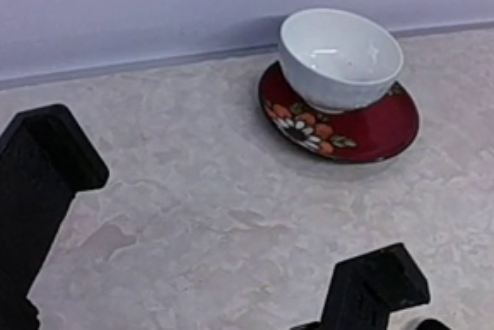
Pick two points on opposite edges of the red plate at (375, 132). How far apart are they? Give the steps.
Physical size ~ 15.2 cm
Edge pixels: (261, 103), (417, 132)
Size in pixels = sqrt((417 - 261)**2 + (132 - 103)**2) = 159 px
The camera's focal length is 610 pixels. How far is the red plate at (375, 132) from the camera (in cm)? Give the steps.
Distance = focal length * physical size / size in pixels = 610 * 15.2 / 159 = 58.3 cm
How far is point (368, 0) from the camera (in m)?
0.723
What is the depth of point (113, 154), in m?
0.489
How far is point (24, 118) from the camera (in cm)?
18.7
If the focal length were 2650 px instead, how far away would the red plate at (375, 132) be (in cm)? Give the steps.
Distance = focal length * physical size / size in pixels = 2650 * 15.2 / 159 = 253.3 cm
